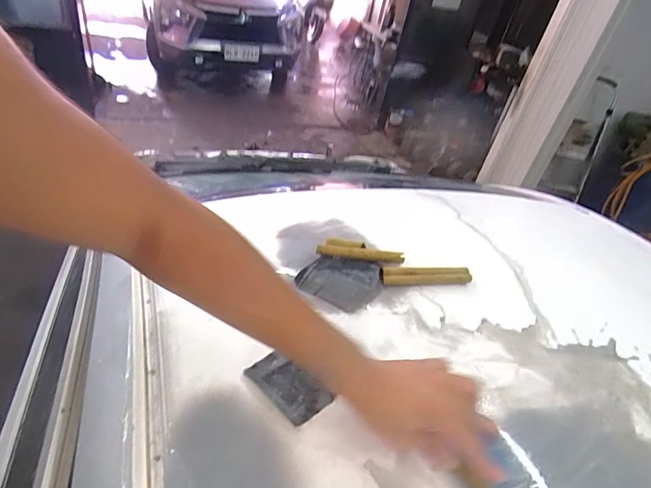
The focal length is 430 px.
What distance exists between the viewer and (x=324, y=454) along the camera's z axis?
415 mm

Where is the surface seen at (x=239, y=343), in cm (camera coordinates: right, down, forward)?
(-10.4, 12.0, 50.9)

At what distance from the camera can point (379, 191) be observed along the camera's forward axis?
0.995 meters

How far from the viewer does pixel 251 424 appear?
0.433 m

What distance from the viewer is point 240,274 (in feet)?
1.178

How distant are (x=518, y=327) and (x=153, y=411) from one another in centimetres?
47.7

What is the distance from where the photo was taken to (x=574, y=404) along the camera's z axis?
0.505 metres

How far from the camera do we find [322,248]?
26.28 inches

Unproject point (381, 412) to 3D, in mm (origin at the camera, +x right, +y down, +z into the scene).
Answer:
(50, 153, 389)

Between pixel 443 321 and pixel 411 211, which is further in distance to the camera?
pixel 411 211

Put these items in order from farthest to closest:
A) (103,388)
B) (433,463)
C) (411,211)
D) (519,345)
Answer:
(411,211), (519,345), (103,388), (433,463)

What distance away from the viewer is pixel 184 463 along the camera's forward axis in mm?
402

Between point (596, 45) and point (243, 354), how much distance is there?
270.9 centimetres

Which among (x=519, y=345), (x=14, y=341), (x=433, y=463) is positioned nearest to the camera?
(x=433, y=463)

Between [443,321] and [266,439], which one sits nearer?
[266,439]

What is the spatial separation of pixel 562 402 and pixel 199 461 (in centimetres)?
40.6

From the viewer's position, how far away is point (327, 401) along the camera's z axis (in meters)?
0.467

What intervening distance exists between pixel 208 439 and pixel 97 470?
110 mm

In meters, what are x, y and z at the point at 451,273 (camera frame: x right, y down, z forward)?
(0.187, 0.045, 0.651)

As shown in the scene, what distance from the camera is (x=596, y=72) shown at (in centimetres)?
243.3

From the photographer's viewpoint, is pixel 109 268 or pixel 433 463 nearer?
pixel 433 463

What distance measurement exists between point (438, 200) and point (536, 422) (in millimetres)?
560

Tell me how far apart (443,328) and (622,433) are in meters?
0.214
